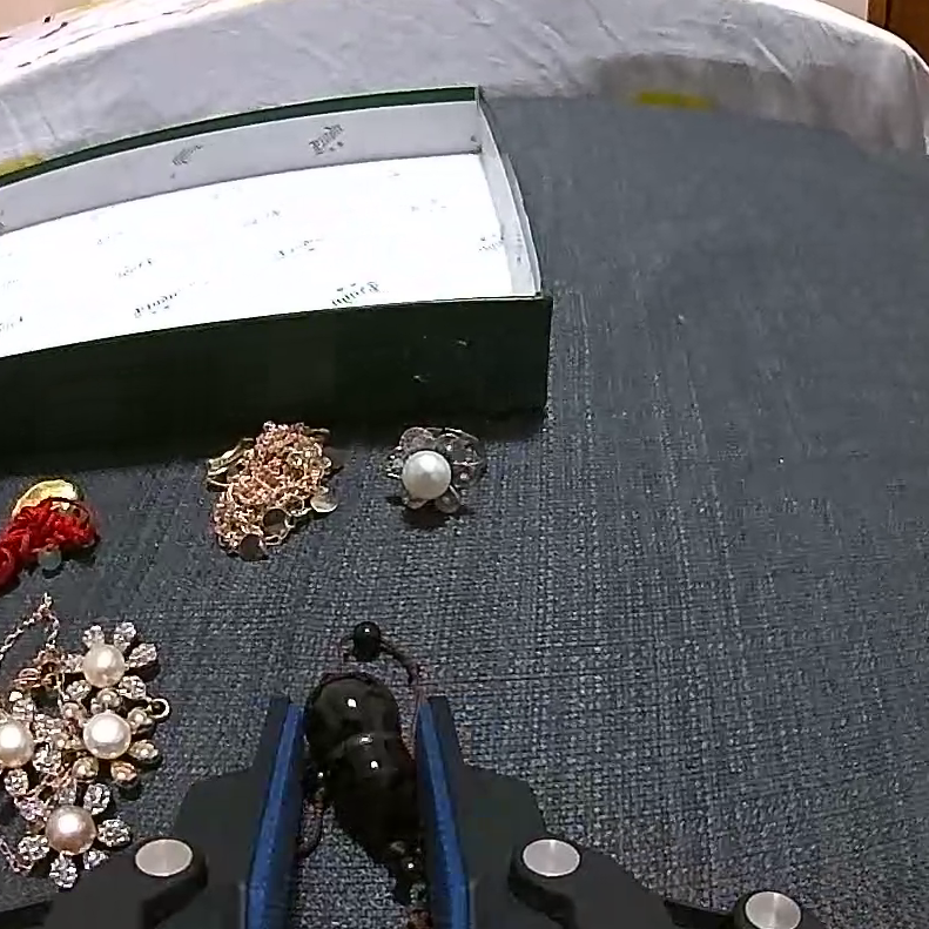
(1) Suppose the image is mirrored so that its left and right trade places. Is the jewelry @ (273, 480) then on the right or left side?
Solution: right
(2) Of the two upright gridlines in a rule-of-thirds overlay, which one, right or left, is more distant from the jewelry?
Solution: right
